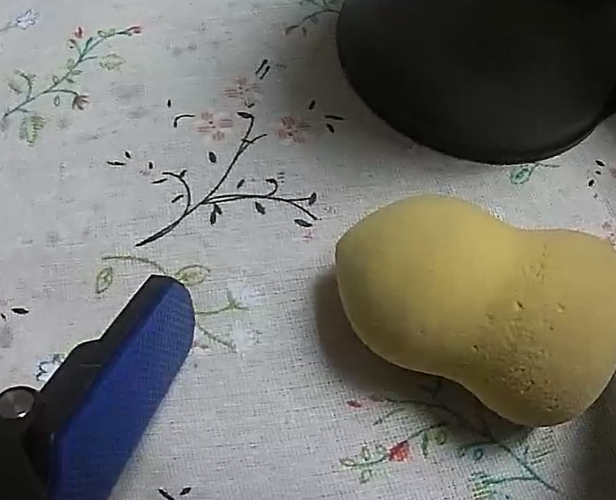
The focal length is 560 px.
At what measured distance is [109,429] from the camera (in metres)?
0.088

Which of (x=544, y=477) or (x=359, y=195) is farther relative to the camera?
(x=359, y=195)

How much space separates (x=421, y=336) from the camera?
95 mm

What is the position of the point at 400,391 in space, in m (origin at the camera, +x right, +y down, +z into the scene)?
(0.018, 0.031, 0.117)

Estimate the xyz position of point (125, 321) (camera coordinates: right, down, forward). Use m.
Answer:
(-0.034, 0.014, 0.102)

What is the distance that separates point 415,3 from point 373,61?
1.03 inches

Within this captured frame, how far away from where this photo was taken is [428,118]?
5.33 inches

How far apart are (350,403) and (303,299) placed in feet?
0.083

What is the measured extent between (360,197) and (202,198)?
0.038 meters

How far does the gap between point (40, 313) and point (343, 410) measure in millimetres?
72

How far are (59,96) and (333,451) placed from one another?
0.387ft

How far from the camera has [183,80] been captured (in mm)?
150

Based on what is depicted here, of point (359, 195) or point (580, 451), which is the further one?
point (359, 195)

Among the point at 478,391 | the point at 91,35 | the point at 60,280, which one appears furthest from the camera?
the point at 91,35

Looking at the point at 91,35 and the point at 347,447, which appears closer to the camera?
the point at 347,447

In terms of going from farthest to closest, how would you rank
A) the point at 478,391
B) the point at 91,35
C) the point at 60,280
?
1. the point at 91,35
2. the point at 60,280
3. the point at 478,391

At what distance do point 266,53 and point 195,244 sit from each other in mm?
61

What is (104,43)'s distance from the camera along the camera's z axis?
156 millimetres

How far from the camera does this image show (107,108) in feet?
0.479

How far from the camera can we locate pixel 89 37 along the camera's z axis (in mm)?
157

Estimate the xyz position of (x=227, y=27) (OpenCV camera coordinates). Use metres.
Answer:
(-0.026, -0.065, 0.158)

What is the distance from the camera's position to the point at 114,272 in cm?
12.8

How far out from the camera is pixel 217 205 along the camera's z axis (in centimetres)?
13.5
